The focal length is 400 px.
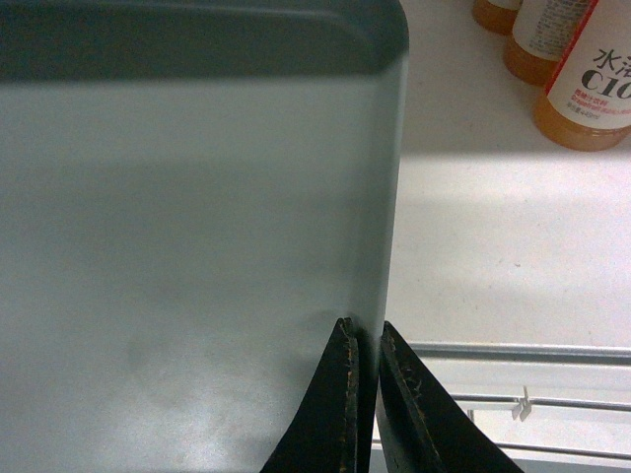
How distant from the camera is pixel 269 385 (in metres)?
0.102

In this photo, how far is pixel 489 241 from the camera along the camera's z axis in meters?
0.234

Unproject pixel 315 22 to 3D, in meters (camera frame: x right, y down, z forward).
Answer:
(-0.002, -0.078, 0.139)

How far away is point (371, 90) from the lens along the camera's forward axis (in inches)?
5.10

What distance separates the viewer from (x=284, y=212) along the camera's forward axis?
0.118 meters

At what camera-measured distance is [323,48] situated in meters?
0.136

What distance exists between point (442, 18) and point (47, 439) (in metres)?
0.391

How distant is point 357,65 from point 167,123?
6.6 centimetres

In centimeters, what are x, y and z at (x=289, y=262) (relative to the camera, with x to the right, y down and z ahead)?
(-0.9, 0.5, 11.2)

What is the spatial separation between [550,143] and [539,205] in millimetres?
55

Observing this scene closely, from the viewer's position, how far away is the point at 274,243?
0.375ft

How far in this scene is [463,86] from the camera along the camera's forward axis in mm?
307

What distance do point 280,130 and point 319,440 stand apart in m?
0.095

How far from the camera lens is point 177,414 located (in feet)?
0.332

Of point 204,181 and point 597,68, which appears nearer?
point 204,181

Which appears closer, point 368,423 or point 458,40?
point 368,423

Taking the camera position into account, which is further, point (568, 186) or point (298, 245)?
point (568, 186)

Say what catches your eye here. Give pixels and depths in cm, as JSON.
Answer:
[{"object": "glossy white shelf board", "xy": [492, 246], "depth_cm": 23.3}]
